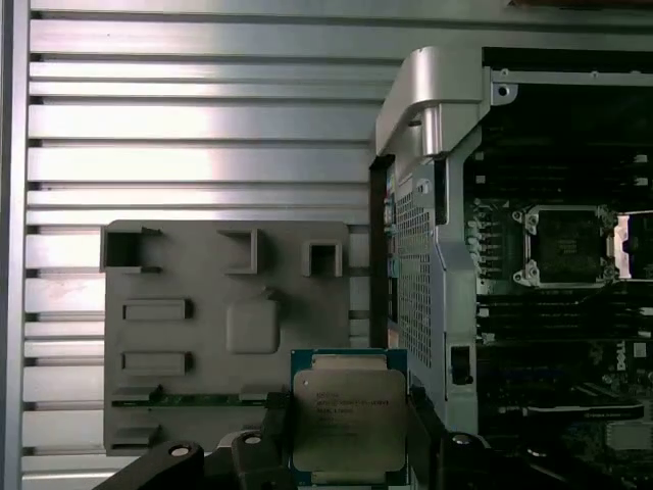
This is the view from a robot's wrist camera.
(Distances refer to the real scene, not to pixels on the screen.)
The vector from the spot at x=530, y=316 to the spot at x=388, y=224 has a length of 15.4 cm.
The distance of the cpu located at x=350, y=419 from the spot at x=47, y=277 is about 34.2 cm.
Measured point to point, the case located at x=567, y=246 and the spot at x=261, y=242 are 27.6 cm apart.
